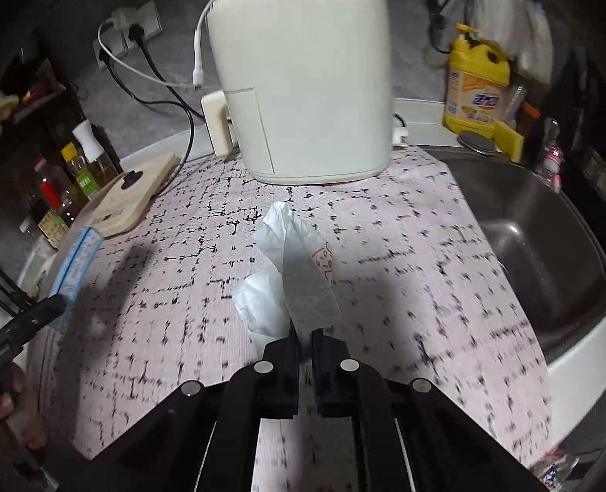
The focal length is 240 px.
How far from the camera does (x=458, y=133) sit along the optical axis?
367 mm

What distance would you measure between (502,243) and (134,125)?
27.33 inches

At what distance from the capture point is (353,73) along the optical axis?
0.176 m

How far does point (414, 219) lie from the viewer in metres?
0.226

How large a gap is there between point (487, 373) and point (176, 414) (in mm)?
196

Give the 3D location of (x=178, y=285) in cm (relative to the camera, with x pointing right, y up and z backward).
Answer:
(-13.1, -4.0, -22.1)

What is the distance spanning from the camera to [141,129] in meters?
0.399

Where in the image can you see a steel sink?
[533,258]

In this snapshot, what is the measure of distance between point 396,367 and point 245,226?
0.687 ft

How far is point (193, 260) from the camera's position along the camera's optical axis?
0.240 meters

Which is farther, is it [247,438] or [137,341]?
[137,341]

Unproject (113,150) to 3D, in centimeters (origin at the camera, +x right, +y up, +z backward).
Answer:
(-47.4, 24.9, -41.3)

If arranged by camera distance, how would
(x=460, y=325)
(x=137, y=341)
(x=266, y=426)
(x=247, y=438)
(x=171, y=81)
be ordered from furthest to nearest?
(x=171, y=81), (x=137, y=341), (x=460, y=325), (x=266, y=426), (x=247, y=438)

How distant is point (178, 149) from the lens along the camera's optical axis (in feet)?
1.445

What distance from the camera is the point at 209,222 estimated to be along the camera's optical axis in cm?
27.9

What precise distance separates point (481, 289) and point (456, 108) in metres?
0.381

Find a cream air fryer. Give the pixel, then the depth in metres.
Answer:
(303, 85), 0.186 metres

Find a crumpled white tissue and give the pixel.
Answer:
(287, 281)

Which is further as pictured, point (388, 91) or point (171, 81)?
point (171, 81)

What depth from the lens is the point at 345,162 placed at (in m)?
0.252
